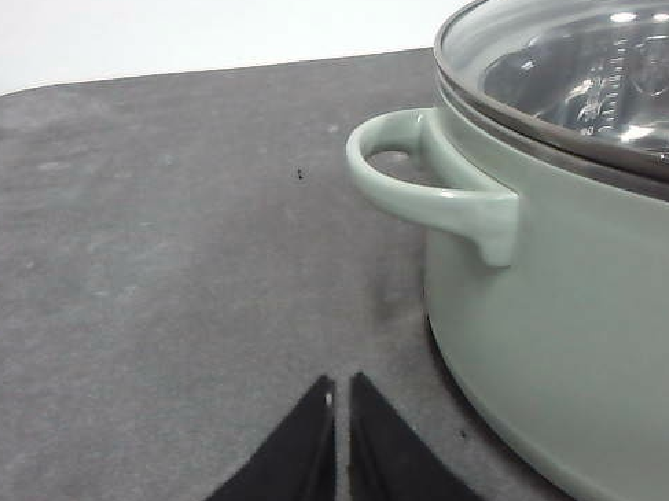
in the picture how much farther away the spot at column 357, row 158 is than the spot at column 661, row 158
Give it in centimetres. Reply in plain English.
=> It's 6.2 cm deeper.
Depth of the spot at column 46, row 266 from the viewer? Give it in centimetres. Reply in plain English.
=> Somewhere near 40.4 cm.
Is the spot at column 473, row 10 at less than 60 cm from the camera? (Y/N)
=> Y
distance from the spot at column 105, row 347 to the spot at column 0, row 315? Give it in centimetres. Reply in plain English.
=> roughly 8.1 cm
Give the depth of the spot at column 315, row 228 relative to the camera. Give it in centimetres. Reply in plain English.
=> It's about 41.2 cm away.
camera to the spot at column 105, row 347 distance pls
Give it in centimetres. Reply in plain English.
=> 33.2 cm or so.
